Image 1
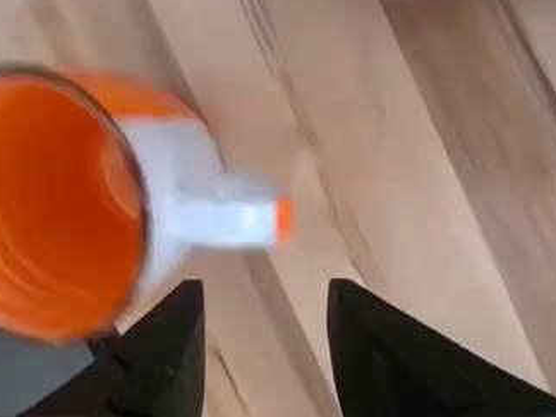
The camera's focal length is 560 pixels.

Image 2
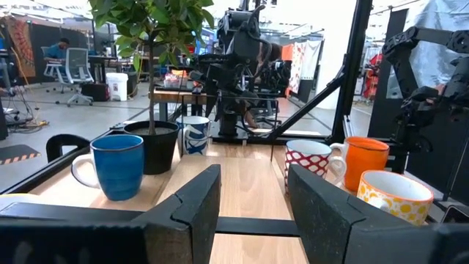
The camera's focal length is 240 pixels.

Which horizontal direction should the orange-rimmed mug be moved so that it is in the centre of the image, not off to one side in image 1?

right

